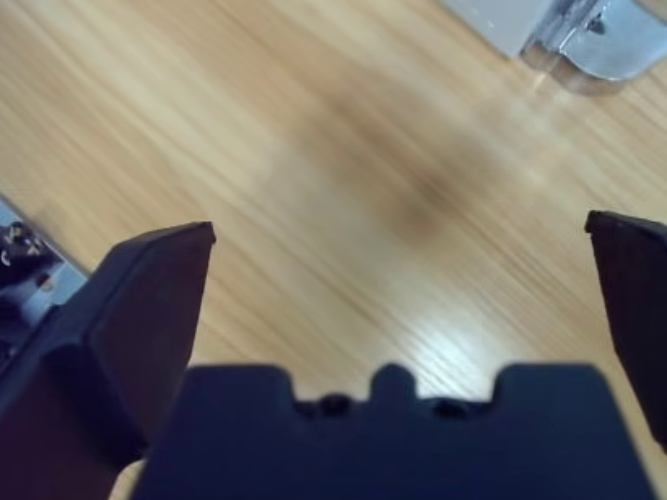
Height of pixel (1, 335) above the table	32mm.
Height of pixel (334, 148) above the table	0mm.
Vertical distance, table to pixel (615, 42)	53mm.
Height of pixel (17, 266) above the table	26mm.
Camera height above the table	294mm.
